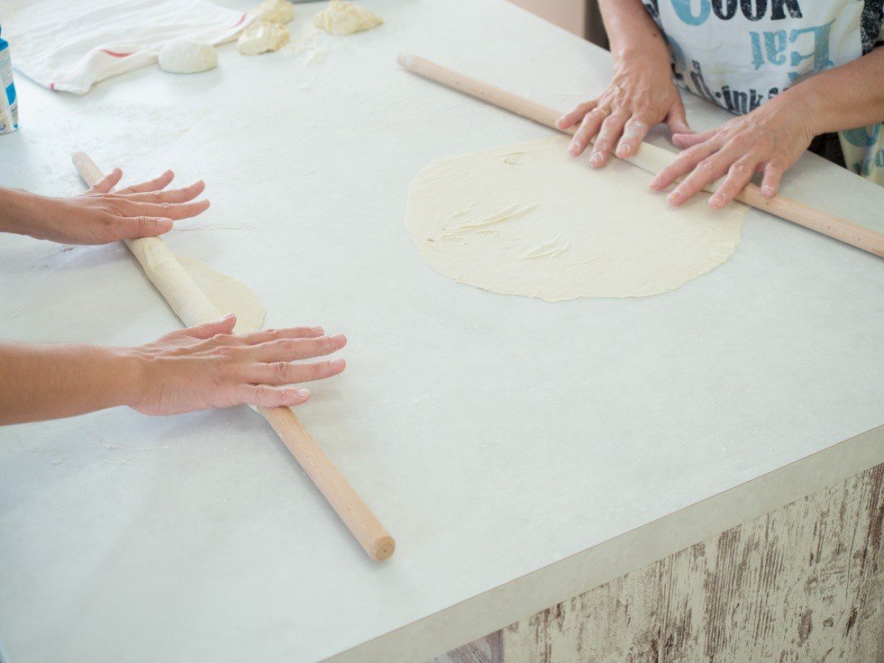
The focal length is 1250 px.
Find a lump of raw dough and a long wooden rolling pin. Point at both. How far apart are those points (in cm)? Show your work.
Lump of raw dough: pixel (188, 57), depth ≈ 176.4 cm
Long wooden rolling pin: pixel (278, 417), depth ≈ 110.8 cm
Gap in the image plane ≈ 50.9 cm
Depth gap = 176.4 - 110.8 = 65.6 cm
Total distance = sqrt(gap in the image plane^2 + depth gap^2) = sqrt(50.9^2 + 65.6^2) = 83.0 cm
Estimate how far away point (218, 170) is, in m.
1.519
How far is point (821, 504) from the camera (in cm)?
114.6
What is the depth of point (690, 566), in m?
1.101
